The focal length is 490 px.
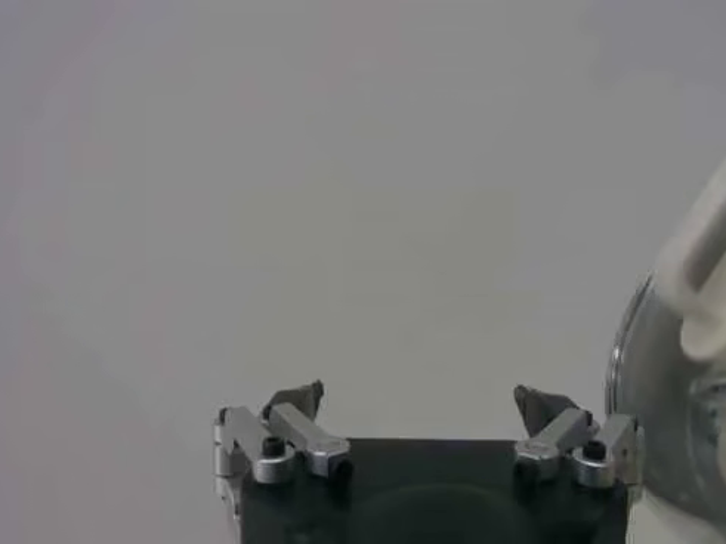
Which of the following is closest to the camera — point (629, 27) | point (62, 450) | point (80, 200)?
point (629, 27)

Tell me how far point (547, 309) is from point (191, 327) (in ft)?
1.52

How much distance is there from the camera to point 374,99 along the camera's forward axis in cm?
59.4

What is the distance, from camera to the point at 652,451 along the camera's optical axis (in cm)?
29.6

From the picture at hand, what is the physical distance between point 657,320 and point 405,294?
12.46 inches

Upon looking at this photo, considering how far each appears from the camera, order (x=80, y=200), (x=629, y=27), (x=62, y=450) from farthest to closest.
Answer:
(x=62, y=450) → (x=80, y=200) → (x=629, y=27)

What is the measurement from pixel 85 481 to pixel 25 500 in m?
0.09

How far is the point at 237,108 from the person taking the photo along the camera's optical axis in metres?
0.61

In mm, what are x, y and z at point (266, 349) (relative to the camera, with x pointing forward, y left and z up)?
(648, 125, -102)

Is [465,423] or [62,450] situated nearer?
[465,423]

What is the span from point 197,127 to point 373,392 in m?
0.40

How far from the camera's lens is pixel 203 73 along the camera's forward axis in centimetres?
60.5

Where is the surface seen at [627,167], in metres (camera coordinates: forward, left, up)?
(0.567, -0.322, 0.127)

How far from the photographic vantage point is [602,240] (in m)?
0.59

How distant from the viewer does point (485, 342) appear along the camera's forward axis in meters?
0.62

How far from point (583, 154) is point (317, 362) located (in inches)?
16.80

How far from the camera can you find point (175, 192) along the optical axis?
63.1 cm

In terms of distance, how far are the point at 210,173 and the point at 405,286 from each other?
0.28m

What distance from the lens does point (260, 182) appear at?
62.2 centimetres

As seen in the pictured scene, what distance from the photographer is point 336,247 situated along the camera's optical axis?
0.63 m

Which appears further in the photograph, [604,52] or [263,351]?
[263,351]

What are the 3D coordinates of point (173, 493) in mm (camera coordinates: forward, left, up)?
(683, 258, -303)

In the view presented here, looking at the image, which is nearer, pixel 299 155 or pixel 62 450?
pixel 299 155
